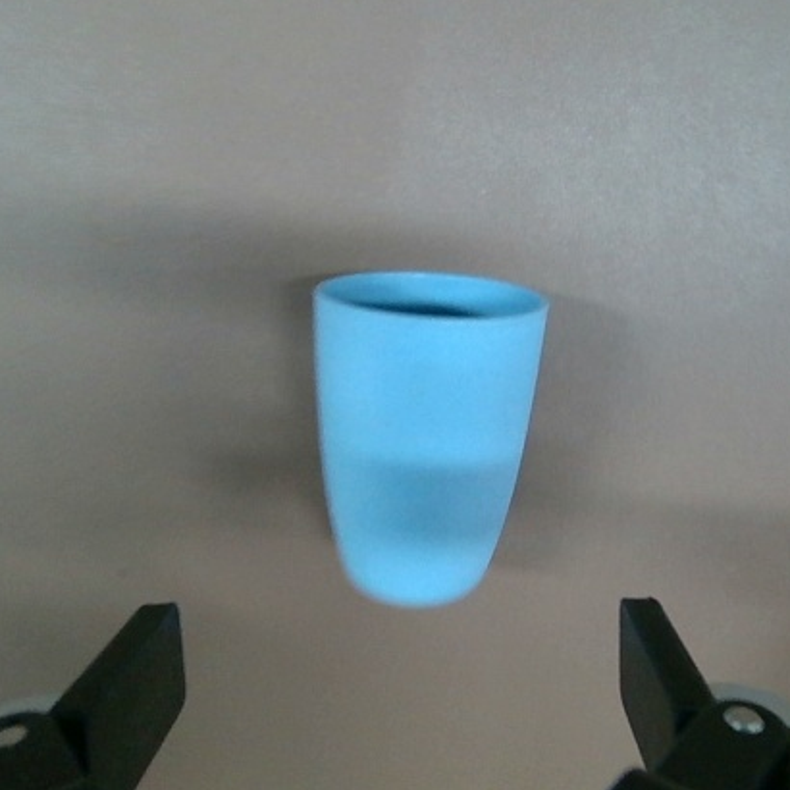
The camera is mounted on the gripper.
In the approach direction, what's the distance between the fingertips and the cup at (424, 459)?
That'd be 77 mm.
